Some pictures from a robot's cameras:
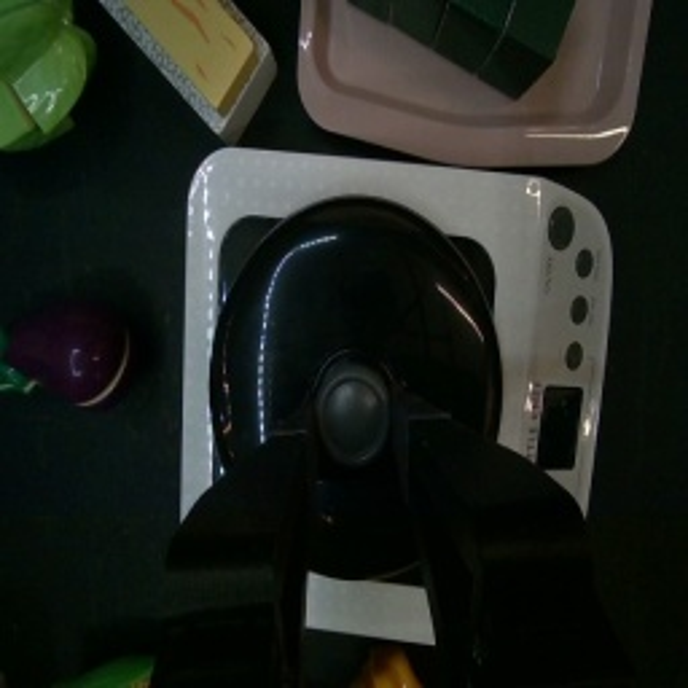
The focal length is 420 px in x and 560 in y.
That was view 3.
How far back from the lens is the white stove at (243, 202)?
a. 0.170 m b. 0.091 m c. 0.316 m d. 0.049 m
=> a.
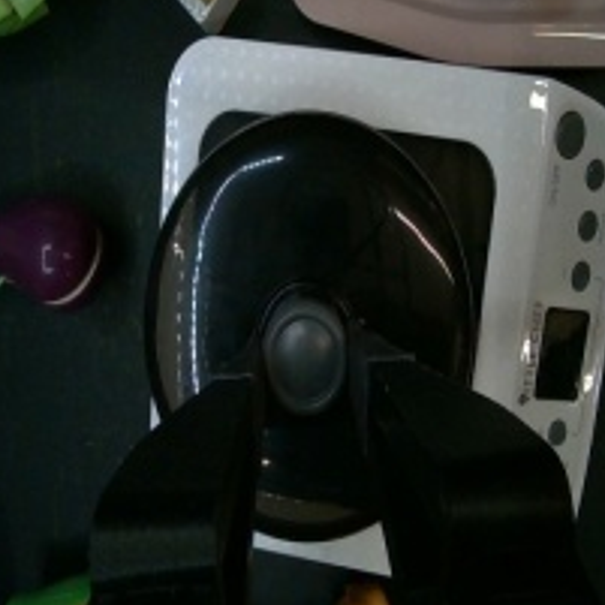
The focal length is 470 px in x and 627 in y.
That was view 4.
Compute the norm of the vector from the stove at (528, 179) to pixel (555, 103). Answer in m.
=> 0.023 m
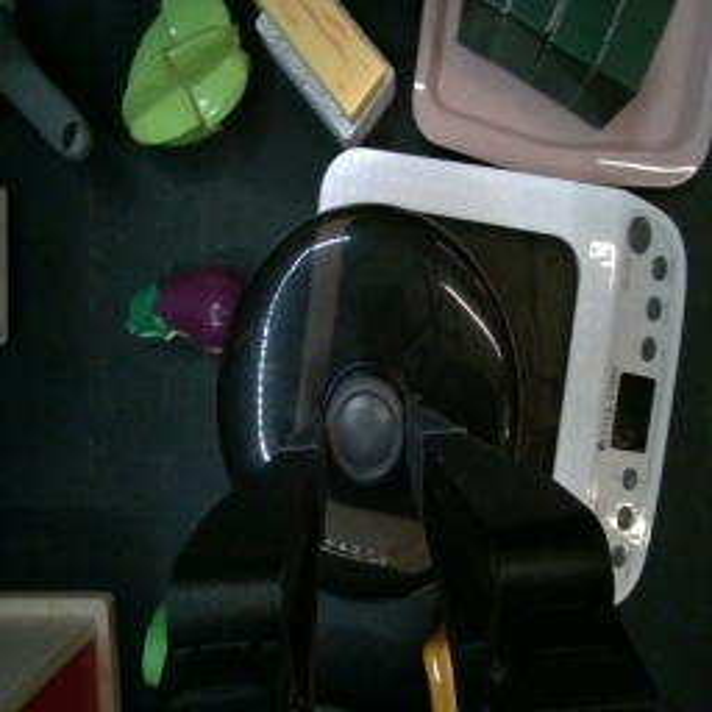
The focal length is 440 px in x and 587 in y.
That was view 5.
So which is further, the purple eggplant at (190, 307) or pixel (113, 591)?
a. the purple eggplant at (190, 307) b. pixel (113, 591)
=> b.
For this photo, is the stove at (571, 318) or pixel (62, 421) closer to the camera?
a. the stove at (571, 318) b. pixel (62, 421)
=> a.
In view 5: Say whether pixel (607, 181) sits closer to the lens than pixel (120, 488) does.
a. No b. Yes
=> b.
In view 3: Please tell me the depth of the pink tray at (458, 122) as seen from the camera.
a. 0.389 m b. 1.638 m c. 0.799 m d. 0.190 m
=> d.
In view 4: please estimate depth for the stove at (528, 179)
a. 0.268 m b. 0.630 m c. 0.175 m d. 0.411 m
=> c.
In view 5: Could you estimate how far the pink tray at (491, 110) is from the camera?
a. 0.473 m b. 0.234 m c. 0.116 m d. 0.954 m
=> b.
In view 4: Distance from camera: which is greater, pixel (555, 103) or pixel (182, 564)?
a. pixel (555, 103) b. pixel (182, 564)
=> a.
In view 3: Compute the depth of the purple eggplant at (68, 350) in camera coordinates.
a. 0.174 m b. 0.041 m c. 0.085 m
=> a.
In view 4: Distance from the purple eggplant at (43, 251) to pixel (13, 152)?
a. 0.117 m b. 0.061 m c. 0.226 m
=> b.
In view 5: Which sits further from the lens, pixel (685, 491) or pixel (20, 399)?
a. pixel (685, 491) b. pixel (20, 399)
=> b.
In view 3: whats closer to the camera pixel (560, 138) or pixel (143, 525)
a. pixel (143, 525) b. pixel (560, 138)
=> b.
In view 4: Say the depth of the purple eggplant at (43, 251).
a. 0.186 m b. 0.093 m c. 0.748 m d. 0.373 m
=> a.
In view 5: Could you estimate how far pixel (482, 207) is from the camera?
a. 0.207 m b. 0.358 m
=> a.
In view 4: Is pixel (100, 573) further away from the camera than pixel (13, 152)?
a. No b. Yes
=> a.
